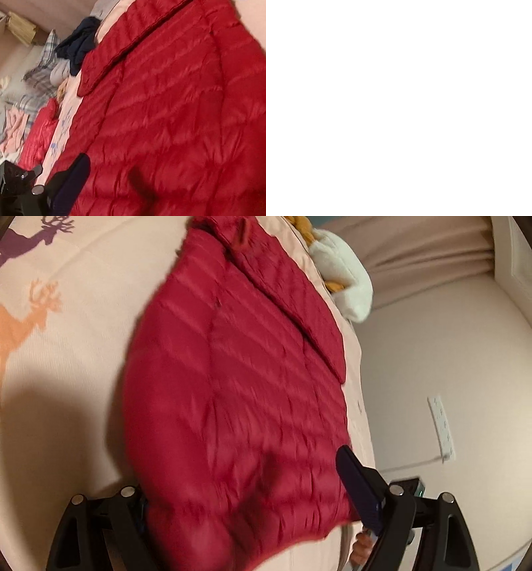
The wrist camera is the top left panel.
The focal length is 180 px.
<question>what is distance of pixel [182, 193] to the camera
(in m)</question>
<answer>0.087 m.</answer>
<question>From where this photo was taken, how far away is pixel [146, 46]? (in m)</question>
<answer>0.255 m.</answer>
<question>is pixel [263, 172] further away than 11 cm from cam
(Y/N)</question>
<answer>N.</answer>
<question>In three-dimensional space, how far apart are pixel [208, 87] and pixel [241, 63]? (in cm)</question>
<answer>3.2 cm.</answer>
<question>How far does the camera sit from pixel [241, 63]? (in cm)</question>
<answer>10.7 cm.</answer>
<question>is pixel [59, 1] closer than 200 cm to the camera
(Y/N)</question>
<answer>Y.</answer>
